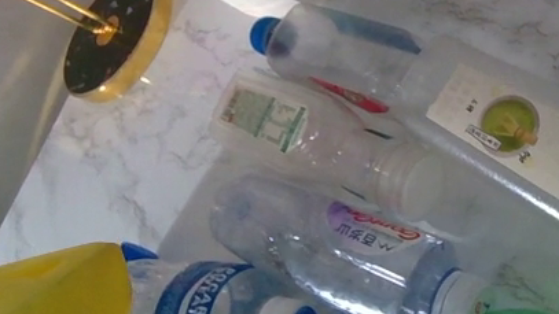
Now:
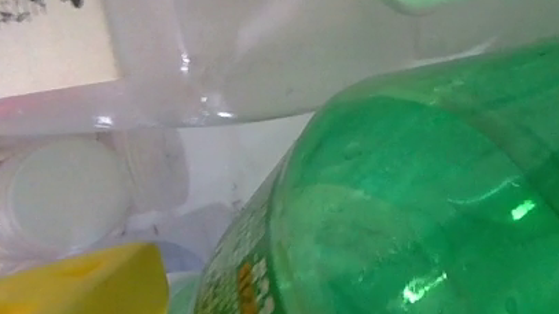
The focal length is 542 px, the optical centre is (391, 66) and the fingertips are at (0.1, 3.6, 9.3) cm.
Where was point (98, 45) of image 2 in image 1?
out of view
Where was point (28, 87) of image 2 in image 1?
out of view
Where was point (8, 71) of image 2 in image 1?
[557, 185]
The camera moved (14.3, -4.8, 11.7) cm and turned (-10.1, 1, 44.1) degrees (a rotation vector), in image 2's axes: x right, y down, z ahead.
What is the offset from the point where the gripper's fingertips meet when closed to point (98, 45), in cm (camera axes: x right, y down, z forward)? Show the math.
In image 1: out of view, so can't triangulate
Depth ≈ 8.3 cm
Right of the camera = (x - centre x) × depth / focal length = (98 - 391) × 8.3 / 542 = -4.5 cm
Down from the camera = (y - centre y) × depth / focal length = (45 - 66) × 8.3 / 542 = -0.3 cm
From the fingertips = (right, down, depth) - fingertips = (-4.5, -0.3, 8.3) - (0.1, 3.6, 9.3) = (-4.6, -3.9, -1.0) cm
Between the fingers? no
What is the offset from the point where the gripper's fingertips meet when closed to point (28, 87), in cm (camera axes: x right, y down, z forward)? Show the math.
In image 1: out of view, so can't triangulate
Depth ≈ 10.3 cm
Right of the camera = (x - centre x) × depth / focal length = (28 - 391) × 10.3 / 542 = -6.9 cm
Down from the camera = (y - centre y) × depth / focal length = (87 - 66) × 10.3 / 542 = 0.4 cm
From the fingertips = (right, down, depth) - fingertips = (-6.9, 0.4, 10.3) - (0.1, 3.6, 9.3) = (-7.0, -3.2, 1.0) cm
Between the fingers? no
